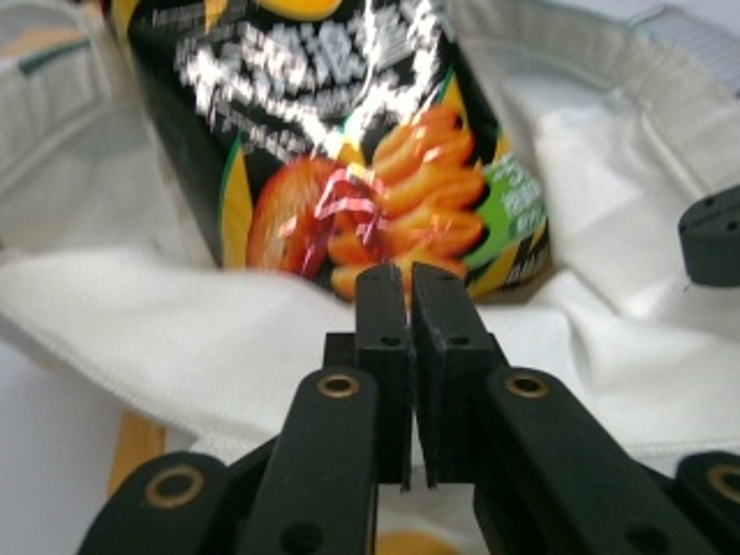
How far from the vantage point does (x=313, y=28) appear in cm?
17.9

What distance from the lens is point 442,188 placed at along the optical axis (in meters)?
0.178

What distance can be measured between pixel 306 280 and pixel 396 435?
90mm

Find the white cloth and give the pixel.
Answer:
(209, 336)

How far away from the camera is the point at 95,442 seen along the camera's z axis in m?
0.190

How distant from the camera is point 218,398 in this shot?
12.3cm

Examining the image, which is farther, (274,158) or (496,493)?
(274,158)

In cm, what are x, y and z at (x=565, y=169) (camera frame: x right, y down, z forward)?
(8.4, -4.6, 21.9)

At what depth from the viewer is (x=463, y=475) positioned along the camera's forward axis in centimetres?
8.1

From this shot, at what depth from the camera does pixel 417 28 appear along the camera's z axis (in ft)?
0.614

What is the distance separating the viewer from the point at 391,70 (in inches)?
7.20

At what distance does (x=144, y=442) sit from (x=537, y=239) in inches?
6.64

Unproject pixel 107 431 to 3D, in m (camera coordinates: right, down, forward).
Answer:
(-0.104, 0.061, 0.194)

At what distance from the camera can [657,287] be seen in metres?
0.187

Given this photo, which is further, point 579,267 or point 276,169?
point 579,267

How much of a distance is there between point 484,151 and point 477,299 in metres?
0.057

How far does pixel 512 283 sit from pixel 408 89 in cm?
8.5

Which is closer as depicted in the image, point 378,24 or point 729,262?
point 729,262

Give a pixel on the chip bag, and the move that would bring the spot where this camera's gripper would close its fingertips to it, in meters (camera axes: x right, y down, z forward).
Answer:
(359, 139), offset (-0.009, -0.055, 0.061)
